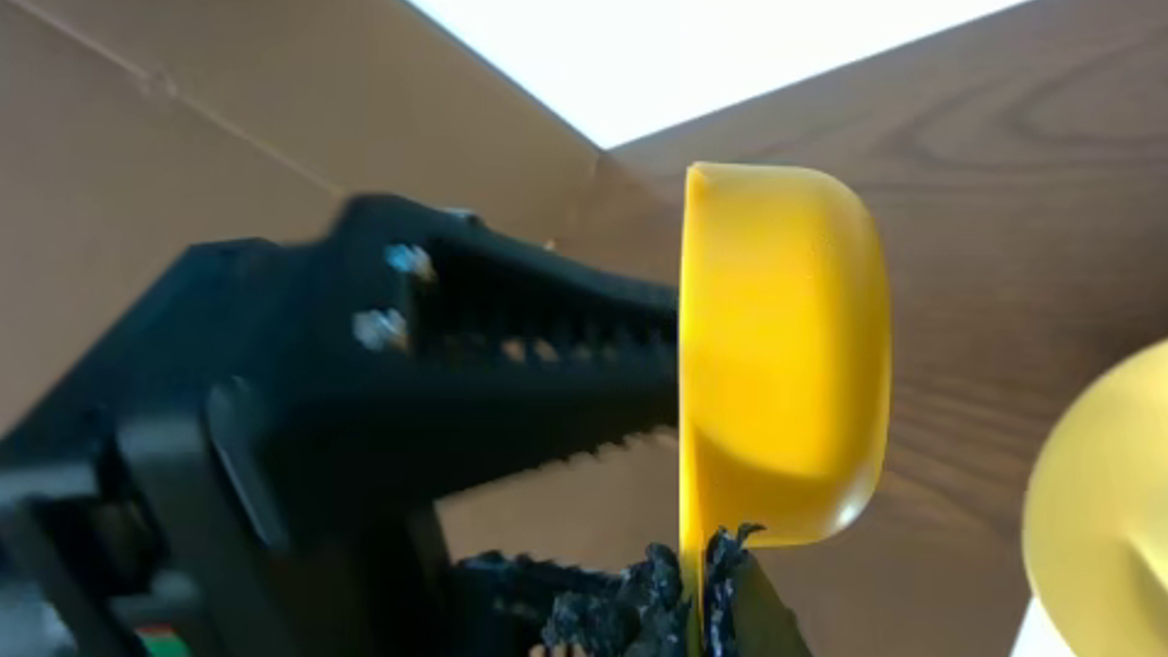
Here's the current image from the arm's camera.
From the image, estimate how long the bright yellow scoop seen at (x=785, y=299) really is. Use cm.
Approximately 5.1 centimeters.
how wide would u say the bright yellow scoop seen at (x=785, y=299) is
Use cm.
Approximately 2.8 centimeters.
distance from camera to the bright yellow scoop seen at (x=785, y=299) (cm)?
Approximately 10.0 centimeters.
